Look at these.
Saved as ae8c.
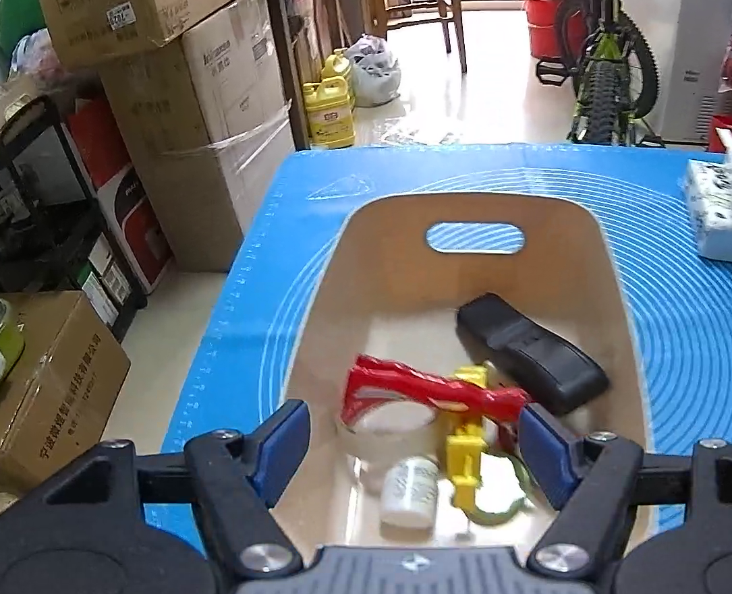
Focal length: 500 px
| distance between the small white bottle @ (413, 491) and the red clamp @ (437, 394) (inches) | 2.6 |
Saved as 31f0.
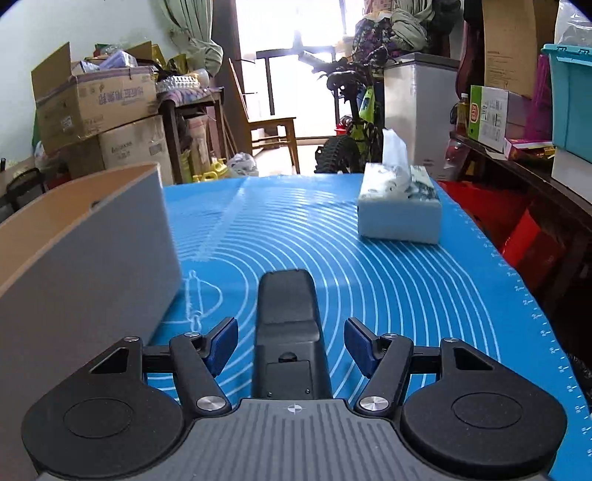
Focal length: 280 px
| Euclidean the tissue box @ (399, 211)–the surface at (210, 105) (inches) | 69.6 |
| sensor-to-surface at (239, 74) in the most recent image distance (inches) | 74.5 |
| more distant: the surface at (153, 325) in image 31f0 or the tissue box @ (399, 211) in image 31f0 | tissue box @ (399, 211) in image 31f0 |
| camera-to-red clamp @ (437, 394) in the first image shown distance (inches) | 12.7 |
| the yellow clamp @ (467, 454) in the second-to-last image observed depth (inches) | 12.0 |
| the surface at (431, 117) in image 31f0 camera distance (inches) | 43.1 |
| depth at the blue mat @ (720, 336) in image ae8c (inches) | 15.4 |
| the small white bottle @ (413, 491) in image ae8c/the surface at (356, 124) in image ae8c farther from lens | surface at (356, 124) in image ae8c |
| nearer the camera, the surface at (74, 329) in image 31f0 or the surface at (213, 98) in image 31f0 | surface at (74, 329) in image 31f0 |
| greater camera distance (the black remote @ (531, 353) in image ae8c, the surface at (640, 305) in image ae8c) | surface at (640, 305) in image ae8c |
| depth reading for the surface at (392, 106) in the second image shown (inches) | 58.3 |
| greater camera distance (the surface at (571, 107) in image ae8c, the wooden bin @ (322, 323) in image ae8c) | surface at (571, 107) in image ae8c |
